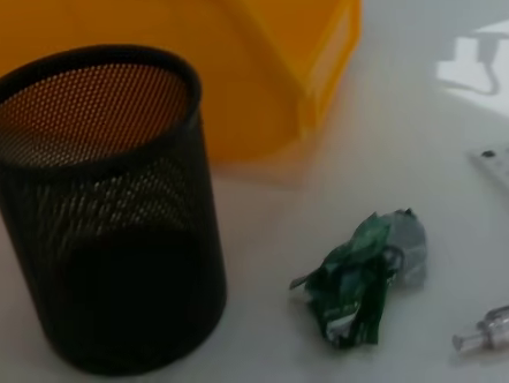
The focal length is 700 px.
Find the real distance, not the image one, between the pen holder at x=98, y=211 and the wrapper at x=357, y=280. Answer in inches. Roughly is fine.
4
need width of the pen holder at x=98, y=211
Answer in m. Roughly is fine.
0.07
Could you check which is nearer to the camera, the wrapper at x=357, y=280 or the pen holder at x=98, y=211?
pen holder
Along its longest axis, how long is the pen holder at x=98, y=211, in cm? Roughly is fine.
13
